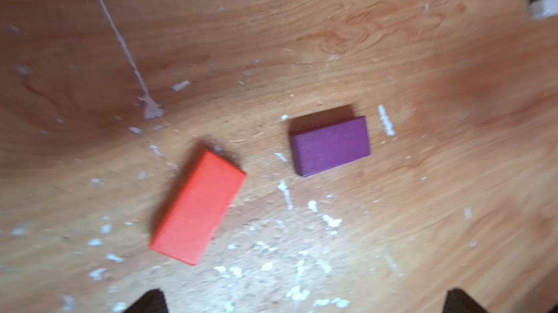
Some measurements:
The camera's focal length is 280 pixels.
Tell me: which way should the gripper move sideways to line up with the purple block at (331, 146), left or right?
right

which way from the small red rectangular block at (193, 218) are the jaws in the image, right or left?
right

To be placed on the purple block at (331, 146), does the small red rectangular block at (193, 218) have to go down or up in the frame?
up

